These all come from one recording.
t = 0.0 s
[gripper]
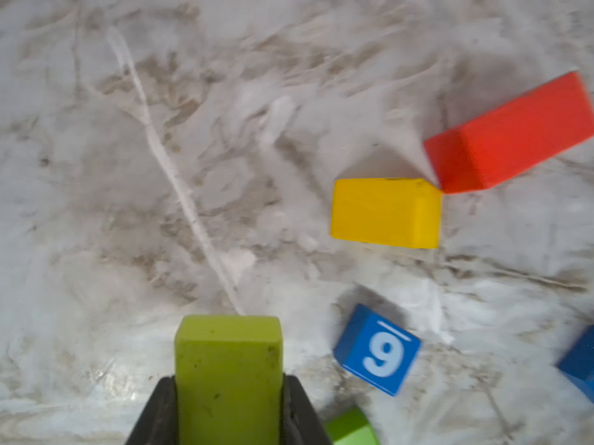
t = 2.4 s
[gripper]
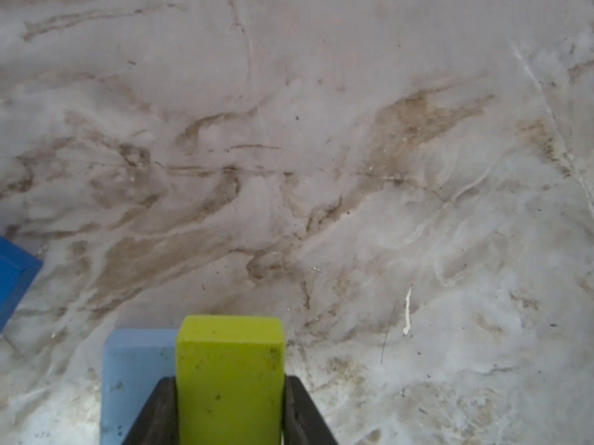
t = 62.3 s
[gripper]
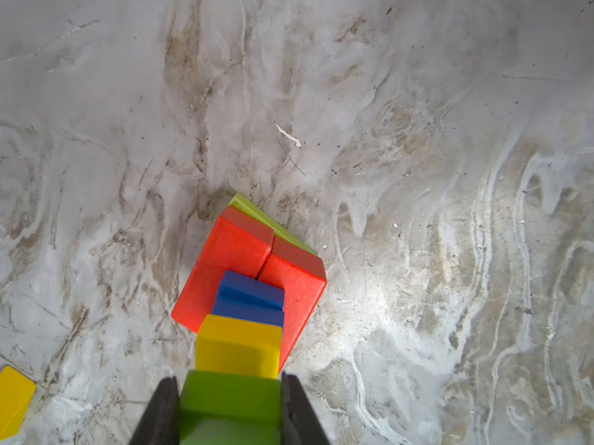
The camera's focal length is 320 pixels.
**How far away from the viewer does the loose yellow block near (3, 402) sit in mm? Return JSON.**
{"estimate_mm": 209}

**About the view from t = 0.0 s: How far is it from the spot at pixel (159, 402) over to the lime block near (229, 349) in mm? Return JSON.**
{"estimate_mm": 22}

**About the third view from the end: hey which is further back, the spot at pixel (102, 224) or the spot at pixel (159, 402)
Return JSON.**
{"estimate": "spot at pixel (102, 224)"}

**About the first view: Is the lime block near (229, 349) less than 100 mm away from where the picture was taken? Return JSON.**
{"estimate": true}

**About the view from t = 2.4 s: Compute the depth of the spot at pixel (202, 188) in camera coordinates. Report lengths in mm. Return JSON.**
{"estimate_mm": 116}

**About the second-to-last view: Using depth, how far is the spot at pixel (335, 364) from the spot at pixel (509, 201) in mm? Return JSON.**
{"estimate_mm": 103}

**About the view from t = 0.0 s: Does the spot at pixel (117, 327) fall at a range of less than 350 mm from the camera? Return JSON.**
{"estimate": true}

